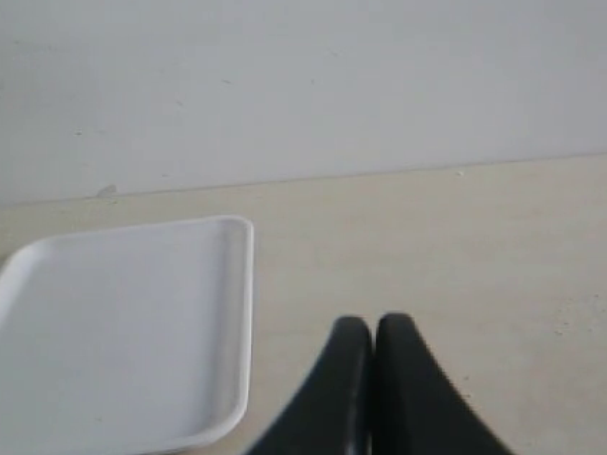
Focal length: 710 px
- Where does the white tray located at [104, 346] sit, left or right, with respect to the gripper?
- In this image, the white tray sits on the gripper's left.
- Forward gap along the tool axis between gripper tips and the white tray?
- In the pointing direction, the distance still to close between the jaws and the white tray is 12.0 in.
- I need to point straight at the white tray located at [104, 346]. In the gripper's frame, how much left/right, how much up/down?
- The sideways and vertical offset from the gripper's axis to the white tray located at [104, 346] is 7.0 in left and 7.8 in down.
